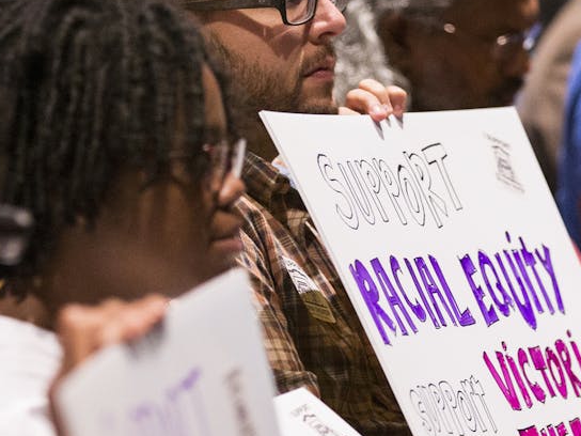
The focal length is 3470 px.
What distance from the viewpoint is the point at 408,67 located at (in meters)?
7.36

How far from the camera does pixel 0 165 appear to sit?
3.30m

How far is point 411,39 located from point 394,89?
187 centimetres

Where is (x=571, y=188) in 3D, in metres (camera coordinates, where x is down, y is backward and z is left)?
(-0.06, -7.08, -0.57)

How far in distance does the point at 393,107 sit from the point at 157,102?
1.64m

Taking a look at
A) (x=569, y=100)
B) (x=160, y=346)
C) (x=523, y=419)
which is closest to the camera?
(x=160, y=346)

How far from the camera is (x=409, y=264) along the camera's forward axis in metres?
4.90

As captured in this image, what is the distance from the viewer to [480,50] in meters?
7.20

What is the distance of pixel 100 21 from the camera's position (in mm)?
3860

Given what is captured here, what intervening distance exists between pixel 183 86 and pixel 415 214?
1.30 meters

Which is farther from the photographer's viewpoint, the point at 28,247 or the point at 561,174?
the point at 561,174

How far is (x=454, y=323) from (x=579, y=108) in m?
2.11

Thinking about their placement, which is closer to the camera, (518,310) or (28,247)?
(28,247)

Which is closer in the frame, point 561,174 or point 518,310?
point 518,310

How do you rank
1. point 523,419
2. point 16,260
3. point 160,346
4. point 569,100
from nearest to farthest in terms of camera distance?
point 160,346 → point 16,260 → point 523,419 → point 569,100

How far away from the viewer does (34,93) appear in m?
3.80

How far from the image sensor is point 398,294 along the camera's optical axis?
481 centimetres

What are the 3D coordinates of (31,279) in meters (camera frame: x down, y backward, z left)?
(0.07, -3.69, 0.28)

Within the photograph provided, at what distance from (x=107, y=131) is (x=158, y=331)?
2.04 feet

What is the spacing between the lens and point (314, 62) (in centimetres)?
551

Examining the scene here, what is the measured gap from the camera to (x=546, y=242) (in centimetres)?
539

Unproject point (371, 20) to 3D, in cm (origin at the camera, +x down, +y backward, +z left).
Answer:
(-42, -744, -17)

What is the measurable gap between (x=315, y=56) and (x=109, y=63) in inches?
68.8
